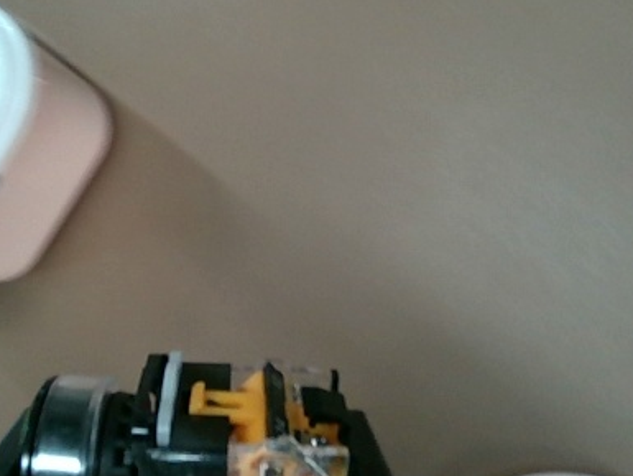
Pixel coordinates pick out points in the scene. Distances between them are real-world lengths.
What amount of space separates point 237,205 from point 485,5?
234mm

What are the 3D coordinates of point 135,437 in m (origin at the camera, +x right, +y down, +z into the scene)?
(-0.036, 0.039, 0.124)

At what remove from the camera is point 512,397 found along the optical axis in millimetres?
442

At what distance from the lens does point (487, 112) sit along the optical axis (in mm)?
457

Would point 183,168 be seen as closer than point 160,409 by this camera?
No

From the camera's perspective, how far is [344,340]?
47.3cm

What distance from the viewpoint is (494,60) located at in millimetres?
458

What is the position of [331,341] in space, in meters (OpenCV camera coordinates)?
(0.010, 0.076, 0.476)

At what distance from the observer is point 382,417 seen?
1.518 ft

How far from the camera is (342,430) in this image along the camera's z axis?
0.467ft

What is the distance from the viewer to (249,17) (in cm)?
51.0

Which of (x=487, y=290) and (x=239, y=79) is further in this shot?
(x=239, y=79)

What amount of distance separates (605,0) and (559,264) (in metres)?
0.179

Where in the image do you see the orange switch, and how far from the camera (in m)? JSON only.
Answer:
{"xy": [234, 473], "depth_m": 0.123}

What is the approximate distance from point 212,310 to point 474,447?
211 millimetres

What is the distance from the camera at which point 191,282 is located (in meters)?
0.508

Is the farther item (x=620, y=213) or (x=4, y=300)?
(x=4, y=300)

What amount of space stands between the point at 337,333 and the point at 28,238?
0.863ft
